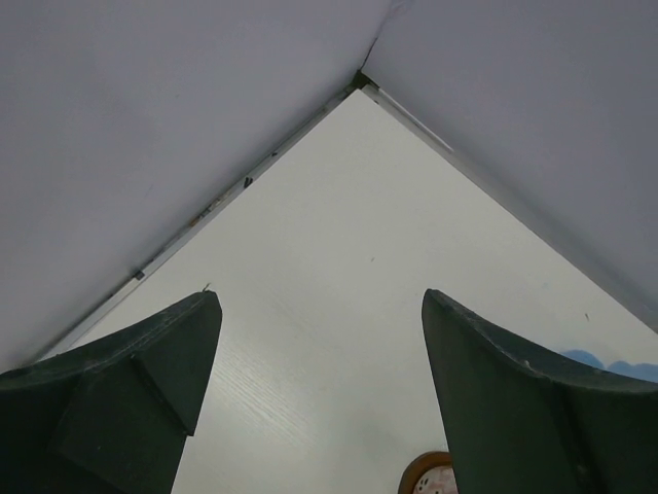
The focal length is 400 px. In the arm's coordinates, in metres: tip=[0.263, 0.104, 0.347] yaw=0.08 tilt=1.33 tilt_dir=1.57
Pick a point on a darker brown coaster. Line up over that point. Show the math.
Darker brown coaster: at (430, 460)
Spot straight below the gripper: (238, 386)
Offset right in the picture ≈ 0.227 m
Offset up in the picture ≈ -0.075 m
Picture right, in the arm's axes = (cos(yaw), sin(yaw)) = (cos(0.08), sin(0.08)) = (0.997, 0.080)
Picture up, in the arm's axes = (-sin(yaw), cos(yaw)) = (-0.080, 0.997)
Move = offset right · picture right + offset up · picture up = 0.227 · (0.997, 0.080) + (-0.075) · (-0.080, 0.997) = (0.232, -0.057) m
New position = tip + move = (0.263, 0.104) + (0.232, -0.057) = (0.495, 0.047) m
Distance to move = √(0.232² + (-0.057)²) = 0.239 m
Lined up before the move (within 0.02 m)? 0.239 ≥ 0.02, so no
